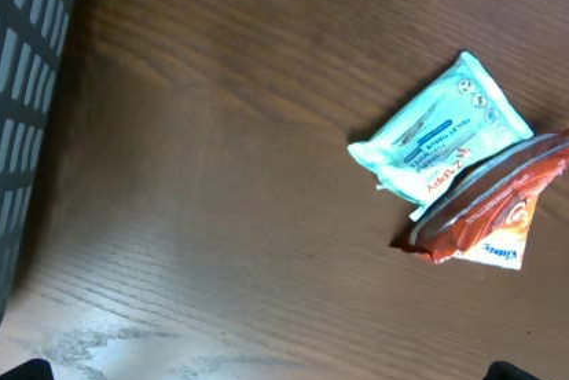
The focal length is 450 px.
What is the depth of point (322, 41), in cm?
34.4
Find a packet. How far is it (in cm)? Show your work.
Location: (458, 123)
Edges: (382, 188), (501, 90)
Apparent size = √((501 - 382)² + (188 - 90)²) = 154 px
Real size ≈ 12.6 cm
Distance from the camera = focal length · real size / apparent size = 450 · 12.6 / 154 = 36.8 cm
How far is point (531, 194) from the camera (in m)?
0.339
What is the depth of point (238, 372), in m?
0.366
